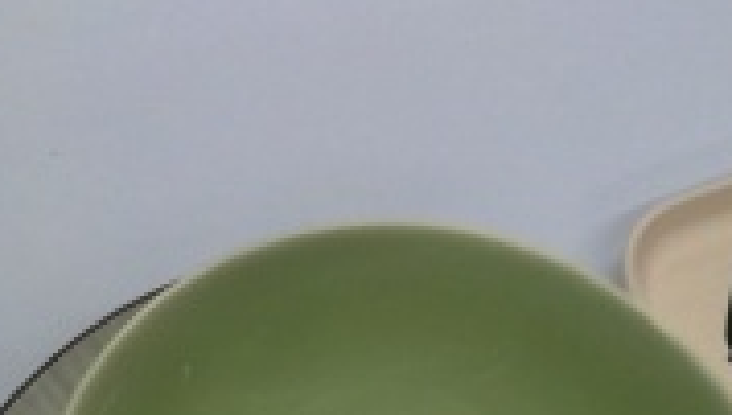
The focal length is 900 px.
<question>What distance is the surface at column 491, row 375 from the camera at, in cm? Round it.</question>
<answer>20cm from the camera.</answer>
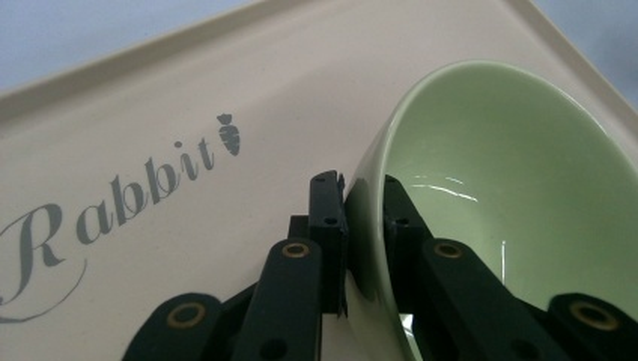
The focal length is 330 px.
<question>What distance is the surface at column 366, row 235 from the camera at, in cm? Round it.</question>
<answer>8cm from the camera.</answer>
